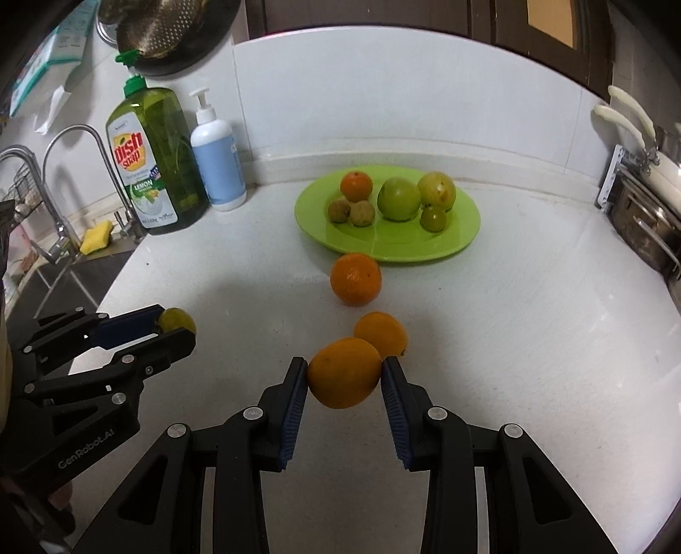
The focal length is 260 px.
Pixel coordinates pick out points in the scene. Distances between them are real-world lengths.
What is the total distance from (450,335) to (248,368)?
15.8 centimetres

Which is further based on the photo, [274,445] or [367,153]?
[367,153]

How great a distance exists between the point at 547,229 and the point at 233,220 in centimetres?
45.0

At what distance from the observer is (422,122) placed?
1.071ft

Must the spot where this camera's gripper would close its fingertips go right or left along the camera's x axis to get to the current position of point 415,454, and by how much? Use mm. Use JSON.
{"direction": "right", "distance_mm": 19}

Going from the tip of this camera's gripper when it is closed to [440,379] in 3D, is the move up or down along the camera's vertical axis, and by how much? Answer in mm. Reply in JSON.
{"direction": "down", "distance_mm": 25}

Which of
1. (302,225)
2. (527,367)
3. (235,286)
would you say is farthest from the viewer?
(302,225)

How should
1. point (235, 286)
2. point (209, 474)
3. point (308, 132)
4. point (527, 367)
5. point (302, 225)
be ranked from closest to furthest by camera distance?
1. point (209, 474)
2. point (527, 367)
3. point (235, 286)
4. point (302, 225)
5. point (308, 132)

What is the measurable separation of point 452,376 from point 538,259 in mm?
198

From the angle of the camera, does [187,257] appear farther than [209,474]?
Yes

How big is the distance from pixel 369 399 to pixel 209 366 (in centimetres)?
12.7

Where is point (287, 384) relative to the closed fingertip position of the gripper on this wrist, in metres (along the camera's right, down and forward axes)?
(-0.023, -0.001, -0.034)

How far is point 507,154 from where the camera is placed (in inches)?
13.56

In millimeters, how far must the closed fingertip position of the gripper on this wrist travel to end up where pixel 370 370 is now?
23

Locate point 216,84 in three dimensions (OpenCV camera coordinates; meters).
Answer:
(-0.192, -0.315, 0.267)

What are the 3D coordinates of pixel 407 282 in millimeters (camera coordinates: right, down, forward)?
(57, -9, 233)

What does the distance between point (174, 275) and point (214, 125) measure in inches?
7.78

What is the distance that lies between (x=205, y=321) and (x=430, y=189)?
0.894ft

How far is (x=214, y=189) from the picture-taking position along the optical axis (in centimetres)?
31.4

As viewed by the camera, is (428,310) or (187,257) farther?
(187,257)

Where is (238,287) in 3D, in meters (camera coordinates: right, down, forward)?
(-0.102, -0.005, 0.242)

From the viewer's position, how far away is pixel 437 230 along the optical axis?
0.27 metres

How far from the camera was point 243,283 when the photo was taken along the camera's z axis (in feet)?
0.80

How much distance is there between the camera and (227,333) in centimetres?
20.6

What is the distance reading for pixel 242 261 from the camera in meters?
0.27

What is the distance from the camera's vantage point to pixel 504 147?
336 millimetres

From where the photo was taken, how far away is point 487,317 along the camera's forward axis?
0.662 ft
